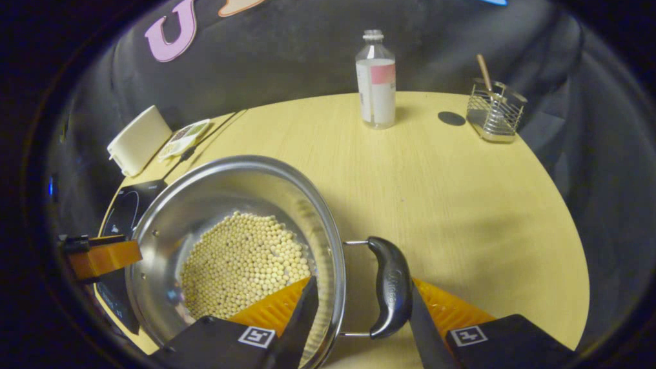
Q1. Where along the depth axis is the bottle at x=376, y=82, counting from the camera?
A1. Around 26.2 centimetres.

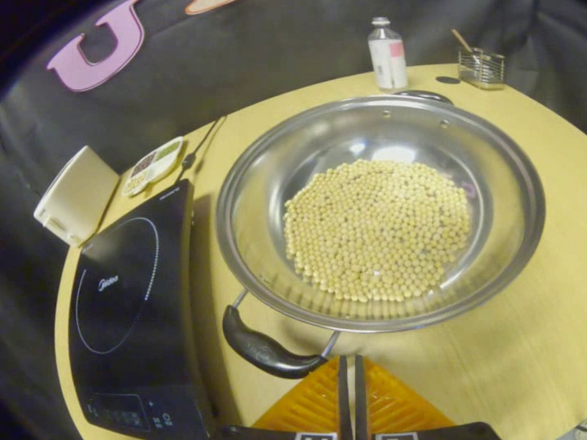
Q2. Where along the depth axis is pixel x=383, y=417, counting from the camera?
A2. Around 7.0 centimetres.

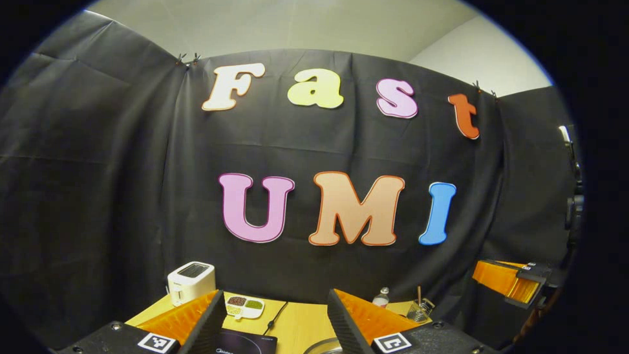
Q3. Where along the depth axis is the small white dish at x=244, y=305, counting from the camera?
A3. Around 62.0 centimetres.

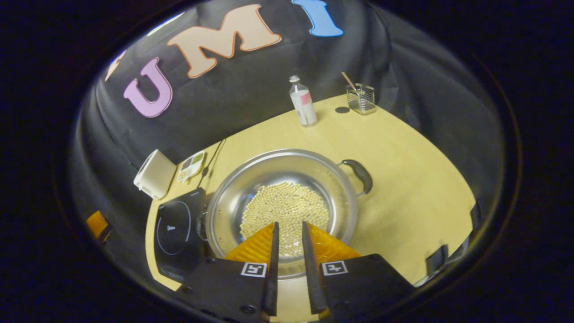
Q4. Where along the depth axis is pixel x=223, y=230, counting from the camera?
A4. Around 23.9 centimetres.

